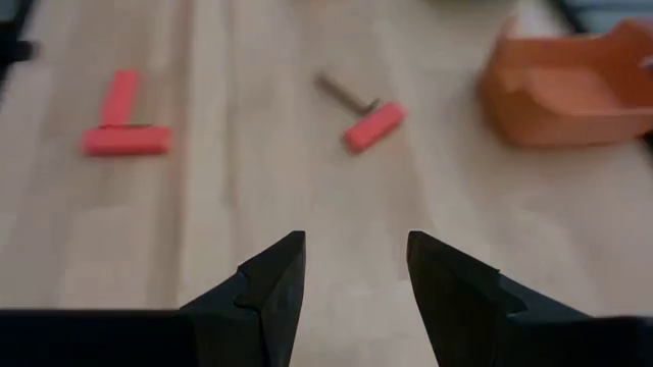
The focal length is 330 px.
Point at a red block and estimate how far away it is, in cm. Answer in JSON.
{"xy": [374, 126], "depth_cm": 35.1}
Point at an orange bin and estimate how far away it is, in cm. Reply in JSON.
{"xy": [565, 87], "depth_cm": 42.9}
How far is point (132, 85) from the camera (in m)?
0.337
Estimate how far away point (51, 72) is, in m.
0.348
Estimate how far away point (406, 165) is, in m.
0.349
